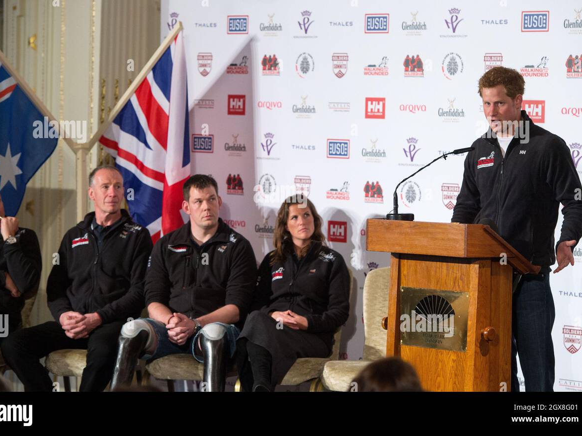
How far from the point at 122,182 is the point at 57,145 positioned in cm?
159

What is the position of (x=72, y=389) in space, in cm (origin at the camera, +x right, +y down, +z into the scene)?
(-160, 126, 1046)

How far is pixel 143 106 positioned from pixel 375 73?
1.70 m

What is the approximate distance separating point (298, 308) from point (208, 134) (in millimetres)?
2675

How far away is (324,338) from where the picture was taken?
8.33m

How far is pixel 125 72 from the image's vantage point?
36.1ft

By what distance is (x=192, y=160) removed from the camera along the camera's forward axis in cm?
1094

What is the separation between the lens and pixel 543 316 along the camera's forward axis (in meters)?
6.63

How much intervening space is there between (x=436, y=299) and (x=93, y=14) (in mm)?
5098

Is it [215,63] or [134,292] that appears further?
[215,63]

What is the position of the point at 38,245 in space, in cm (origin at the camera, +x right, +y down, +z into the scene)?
(-166, 18, 936)

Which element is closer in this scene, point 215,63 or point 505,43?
point 505,43

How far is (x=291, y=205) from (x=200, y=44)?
2.39 m

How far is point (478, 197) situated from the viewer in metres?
7.39

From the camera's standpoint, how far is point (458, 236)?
237 inches

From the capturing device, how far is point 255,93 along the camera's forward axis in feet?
34.7

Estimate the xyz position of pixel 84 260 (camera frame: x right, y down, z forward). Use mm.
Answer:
(-1306, 271, 9006)

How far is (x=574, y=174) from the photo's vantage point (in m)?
6.79

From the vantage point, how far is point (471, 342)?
608 centimetres

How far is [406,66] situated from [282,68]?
43.1 inches

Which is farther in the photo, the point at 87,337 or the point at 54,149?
the point at 54,149
